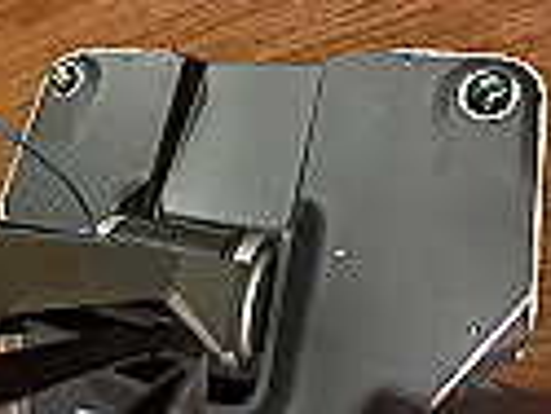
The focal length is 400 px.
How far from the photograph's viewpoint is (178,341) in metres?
0.294

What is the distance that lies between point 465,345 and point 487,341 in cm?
2.0

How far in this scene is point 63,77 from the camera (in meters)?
0.561

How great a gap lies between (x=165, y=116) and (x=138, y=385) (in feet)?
1.047

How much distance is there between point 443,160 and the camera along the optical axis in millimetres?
416

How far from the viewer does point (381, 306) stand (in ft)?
1.290

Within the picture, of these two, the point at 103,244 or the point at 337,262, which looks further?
the point at 337,262

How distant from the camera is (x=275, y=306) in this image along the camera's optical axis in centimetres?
37.6

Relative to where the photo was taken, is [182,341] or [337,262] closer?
[182,341]

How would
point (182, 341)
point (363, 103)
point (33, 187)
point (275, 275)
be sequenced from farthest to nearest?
1. point (33, 187)
2. point (363, 103)
3. point (275, 275)
4. point (182, 341)

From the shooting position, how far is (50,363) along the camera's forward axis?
18.9cm

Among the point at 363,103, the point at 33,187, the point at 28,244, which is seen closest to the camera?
the point at 28,244

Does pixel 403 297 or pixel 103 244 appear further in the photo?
pixel 403 297

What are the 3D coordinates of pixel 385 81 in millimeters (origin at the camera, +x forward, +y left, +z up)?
(453, -125, 143)

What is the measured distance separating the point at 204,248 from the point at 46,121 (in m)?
0.378

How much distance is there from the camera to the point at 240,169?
0.500 m

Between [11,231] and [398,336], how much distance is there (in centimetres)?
33.6

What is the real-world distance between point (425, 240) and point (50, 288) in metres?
0.336

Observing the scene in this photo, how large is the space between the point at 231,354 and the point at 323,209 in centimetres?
17.6

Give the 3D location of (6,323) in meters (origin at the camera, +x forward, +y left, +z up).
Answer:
(0.203, 0.138, -0.060)

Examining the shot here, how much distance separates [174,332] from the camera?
0.954 feet

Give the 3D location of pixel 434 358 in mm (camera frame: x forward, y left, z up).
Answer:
(373, -148, -142)

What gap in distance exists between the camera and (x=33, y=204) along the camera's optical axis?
0.542 metres
